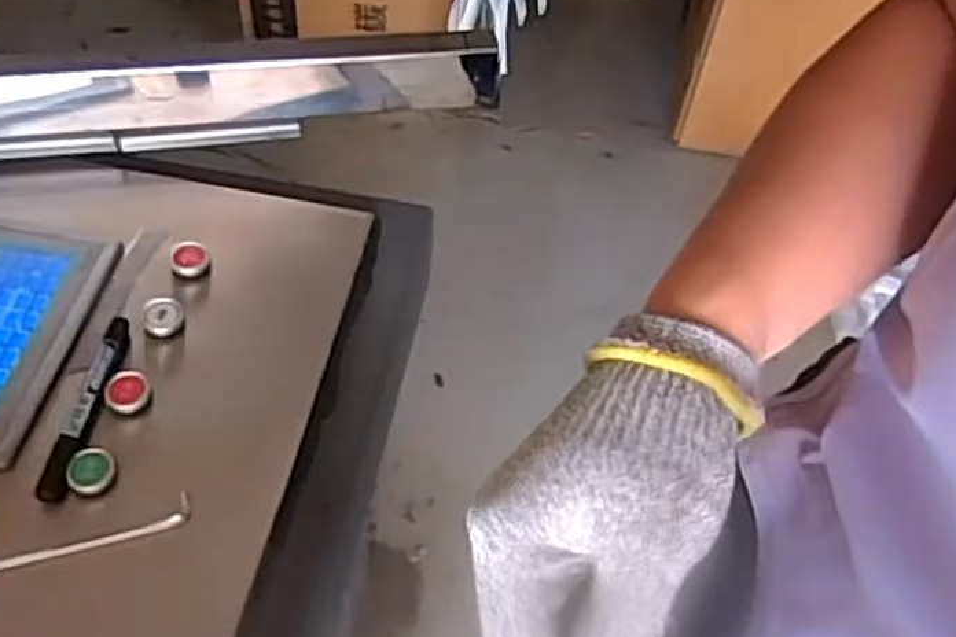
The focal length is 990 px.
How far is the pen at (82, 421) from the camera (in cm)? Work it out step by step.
Edge pixels: (126, 318), (45, 503)
True span parallel to the image plane ≈ 13.3 cm
Apparent span = √((126 - 45)² + (503 - 318)²) = 202 px
Depth = focal length · true span / apparent span = 990 · 13.3 / 202 = 65.2 cm
